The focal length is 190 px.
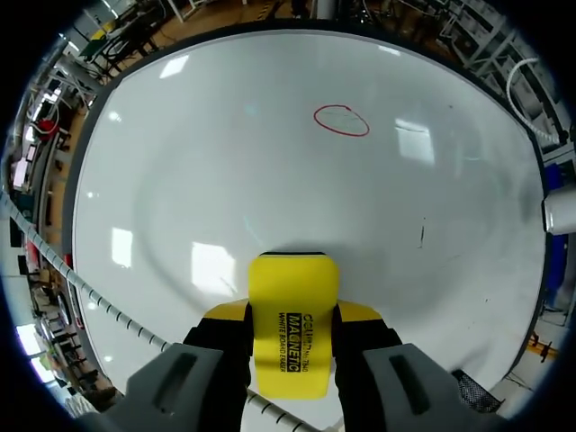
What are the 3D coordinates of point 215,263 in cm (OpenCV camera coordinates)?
(-5.6, 3.1, 12.7)

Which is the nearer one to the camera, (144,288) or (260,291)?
(260,291)

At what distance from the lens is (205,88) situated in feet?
0.466

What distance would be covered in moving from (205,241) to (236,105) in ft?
0.380

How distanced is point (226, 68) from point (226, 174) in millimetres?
128

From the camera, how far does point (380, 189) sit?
0.411ft

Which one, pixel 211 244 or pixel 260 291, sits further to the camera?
pixel 211 244

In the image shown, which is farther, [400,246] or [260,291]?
[400,246]

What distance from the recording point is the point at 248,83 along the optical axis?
139 mm

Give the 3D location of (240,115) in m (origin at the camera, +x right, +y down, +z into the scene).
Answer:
(-0.043, -0.087, 0.136)

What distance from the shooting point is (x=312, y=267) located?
9.4cm

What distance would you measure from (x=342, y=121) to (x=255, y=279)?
128mm

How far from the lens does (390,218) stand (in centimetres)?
12.3

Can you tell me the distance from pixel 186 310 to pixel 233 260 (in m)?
0.063

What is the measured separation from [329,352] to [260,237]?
8.6cm

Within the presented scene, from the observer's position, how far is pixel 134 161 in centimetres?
14.0

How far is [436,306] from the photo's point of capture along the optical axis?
114mm

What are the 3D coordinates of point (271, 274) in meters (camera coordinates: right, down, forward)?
(-0.011, 0.028, 0.094)

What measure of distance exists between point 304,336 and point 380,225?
0.287ft

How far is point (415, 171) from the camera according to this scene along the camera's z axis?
12.5cm

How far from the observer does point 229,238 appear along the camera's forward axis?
0.419ft
